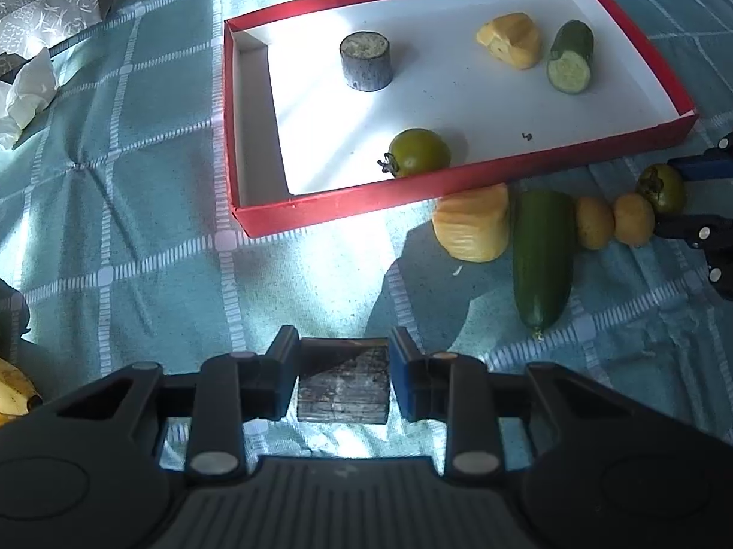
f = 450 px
If a reach ended at the green round fruit located at (418, 151) instead of the long cucumber, which way must the arm go to fix it, right or left? right
In a top-to-bottom list of what's in the photo, would the long cucumber be placed ahead of the dark cut cylinder located at (366, 61)? no
Which would a vertical shutter slit moving right-to-left across the frame expose last, the green round fruit located at (418, 151) or the long cucumber? the green round fruit
